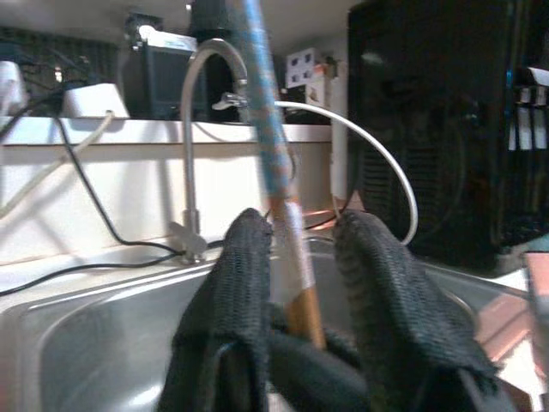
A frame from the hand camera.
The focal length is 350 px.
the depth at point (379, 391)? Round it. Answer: 7 centimetres
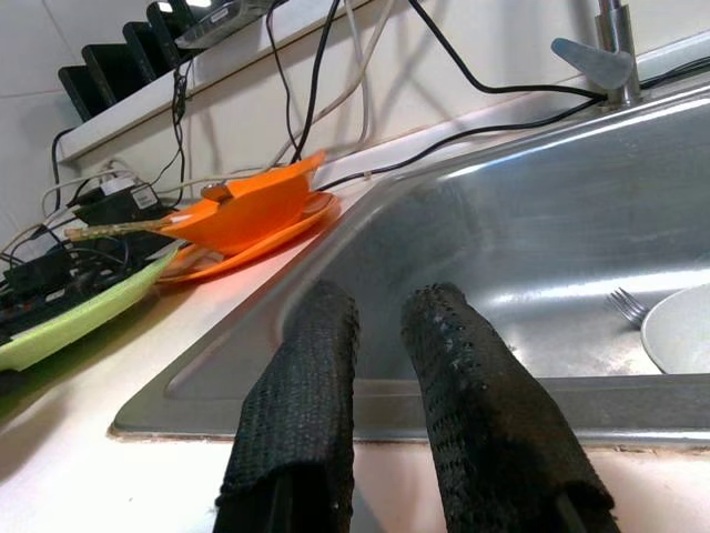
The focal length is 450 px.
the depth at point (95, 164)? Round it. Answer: 83 centimetres
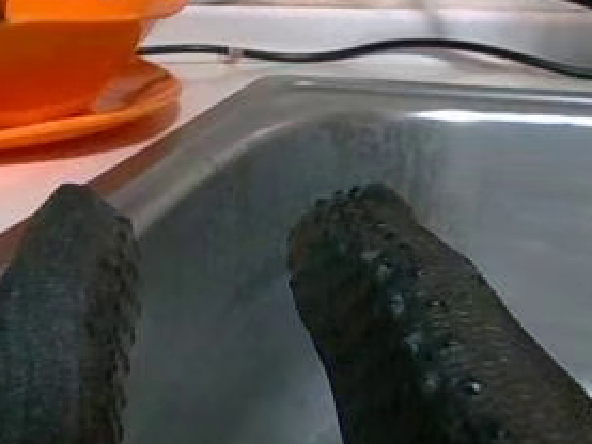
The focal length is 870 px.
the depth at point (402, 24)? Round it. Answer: 55 centimetres
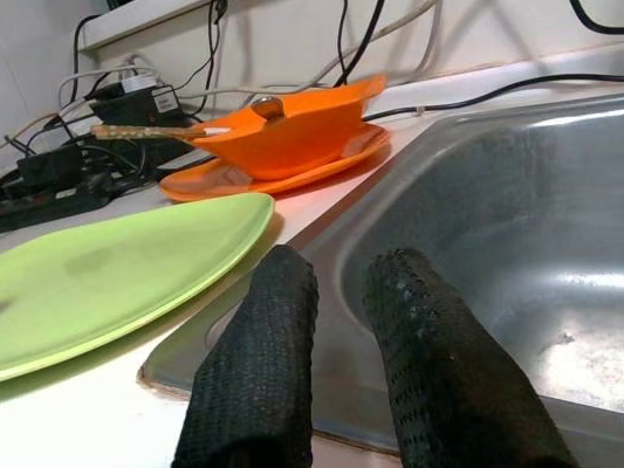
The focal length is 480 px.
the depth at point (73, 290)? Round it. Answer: 29 centimetres
